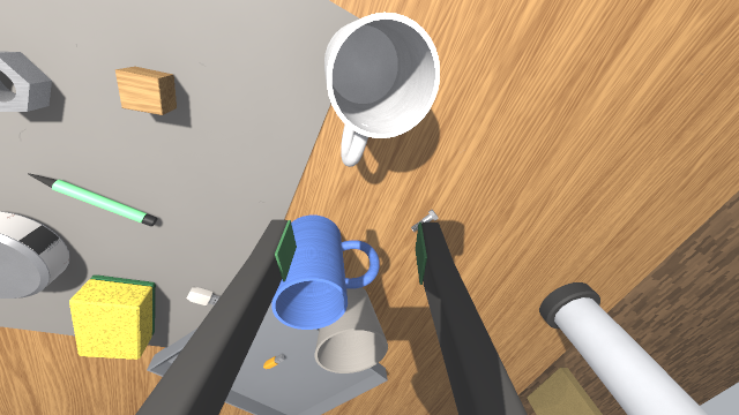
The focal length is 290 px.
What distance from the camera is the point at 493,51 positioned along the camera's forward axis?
26.1 cm

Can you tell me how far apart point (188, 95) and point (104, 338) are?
11.36 inches

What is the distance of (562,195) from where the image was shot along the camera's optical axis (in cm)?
36.1

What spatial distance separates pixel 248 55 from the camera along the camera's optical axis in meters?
0.23

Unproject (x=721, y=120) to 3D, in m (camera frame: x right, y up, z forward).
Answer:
(0.417, 0.103, 0.338)

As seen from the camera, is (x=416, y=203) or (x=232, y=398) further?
(x=232, y=398)

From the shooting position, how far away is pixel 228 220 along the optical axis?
1.006 ft

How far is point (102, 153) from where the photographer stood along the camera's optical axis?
254 millimetres

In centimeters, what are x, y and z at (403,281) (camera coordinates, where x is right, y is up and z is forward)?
(4.8, -10.4, 39.8)

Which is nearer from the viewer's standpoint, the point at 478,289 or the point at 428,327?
the point at 478,289

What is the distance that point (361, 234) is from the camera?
13.60 inches

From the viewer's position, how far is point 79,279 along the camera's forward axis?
1.039ft

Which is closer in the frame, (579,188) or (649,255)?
(579,188)

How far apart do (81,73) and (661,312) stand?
2.69 metres

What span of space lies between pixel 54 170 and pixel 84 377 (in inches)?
13.07

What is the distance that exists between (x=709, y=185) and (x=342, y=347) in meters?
0.54

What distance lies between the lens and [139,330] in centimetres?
31.9
